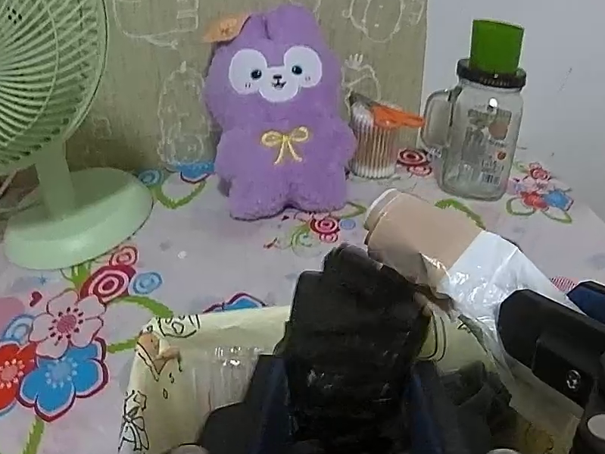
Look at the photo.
Q1. What is the depth value of the black fuzzy roll, in centimetres? Leave out the unit.
A1. 10.8

Q2. I need the width of the purple plush. Answer in centimetres. Leave out the unit.
A2. 13.6

Q3. Is the purple plush nearer the camera than the cream fabric basket, or is it the reverse?
A3. cream fabric basket

Q4. Estimate how far the cream fabric basket at (155, 387) lies from the purple plush at (278, 114) in the physical scene. Answer in centimetres. Leave out the unit.
A4. 29.4

